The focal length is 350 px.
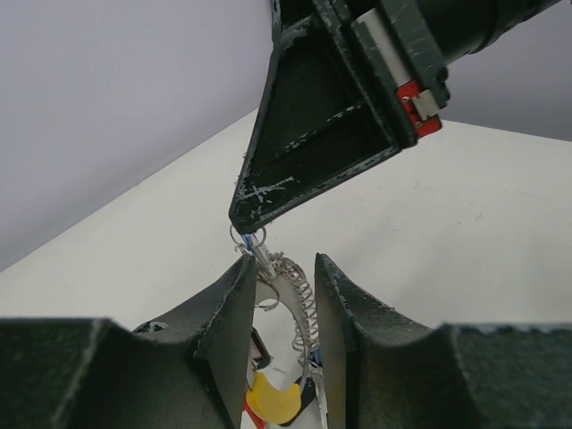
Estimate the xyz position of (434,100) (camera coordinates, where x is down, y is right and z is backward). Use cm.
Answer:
(-4.2, 5.2, -12.3)

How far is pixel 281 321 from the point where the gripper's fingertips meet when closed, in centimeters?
24.1

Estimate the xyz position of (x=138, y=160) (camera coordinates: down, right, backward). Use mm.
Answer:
(-110, -284, -669)

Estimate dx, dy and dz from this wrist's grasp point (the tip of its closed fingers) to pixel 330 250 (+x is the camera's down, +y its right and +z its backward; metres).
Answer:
(0.022, 0.054, -0.282)

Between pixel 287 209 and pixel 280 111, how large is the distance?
43mm

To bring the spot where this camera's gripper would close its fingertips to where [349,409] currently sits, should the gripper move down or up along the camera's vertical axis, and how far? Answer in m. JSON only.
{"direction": "down", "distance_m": 0.020}

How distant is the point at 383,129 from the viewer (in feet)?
0.45

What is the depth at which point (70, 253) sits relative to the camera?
0.54 m

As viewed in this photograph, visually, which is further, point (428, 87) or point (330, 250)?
point (330, 250)

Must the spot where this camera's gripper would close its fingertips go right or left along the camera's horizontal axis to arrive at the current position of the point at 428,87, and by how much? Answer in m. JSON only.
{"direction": "right", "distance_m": 0.050}

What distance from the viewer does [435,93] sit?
12.3 cm

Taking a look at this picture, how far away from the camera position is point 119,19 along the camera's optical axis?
0.57 m

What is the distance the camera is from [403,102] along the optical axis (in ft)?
0.41

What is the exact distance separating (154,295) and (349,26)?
1.316 feet

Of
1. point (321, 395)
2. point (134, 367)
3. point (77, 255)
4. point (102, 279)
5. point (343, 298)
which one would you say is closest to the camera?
point (134, 367)

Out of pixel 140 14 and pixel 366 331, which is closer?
pixel 366 331

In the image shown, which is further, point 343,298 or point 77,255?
point 77,255

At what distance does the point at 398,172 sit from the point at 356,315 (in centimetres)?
46.4

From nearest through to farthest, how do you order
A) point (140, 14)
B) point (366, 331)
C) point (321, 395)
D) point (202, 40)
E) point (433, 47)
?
point (366, 331), point (433, 47), point (321, 395), point (140, 14), point (202, 40)

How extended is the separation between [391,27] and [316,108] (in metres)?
0.04

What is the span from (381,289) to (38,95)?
56.6cm

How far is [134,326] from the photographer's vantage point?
16.12 inches

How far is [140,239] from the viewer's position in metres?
0.53

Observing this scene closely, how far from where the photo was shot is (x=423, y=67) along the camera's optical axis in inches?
4.78

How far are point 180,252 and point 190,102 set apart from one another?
1.185ft

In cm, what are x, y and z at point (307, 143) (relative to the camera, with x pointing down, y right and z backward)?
(-3.2, 0.9, -15.1)

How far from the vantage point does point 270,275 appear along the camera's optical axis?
7.12 inches
